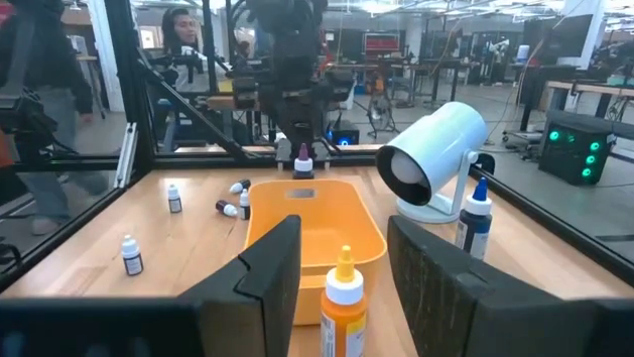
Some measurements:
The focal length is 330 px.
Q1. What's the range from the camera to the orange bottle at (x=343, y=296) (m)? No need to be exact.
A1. 0.23

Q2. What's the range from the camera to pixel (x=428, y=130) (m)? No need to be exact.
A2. 0.49

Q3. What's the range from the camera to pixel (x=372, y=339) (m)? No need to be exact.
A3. 0.30

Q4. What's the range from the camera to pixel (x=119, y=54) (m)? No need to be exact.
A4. 0.67

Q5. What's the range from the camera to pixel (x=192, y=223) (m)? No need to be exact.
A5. 0.52

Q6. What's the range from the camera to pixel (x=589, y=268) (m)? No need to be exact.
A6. 0.41

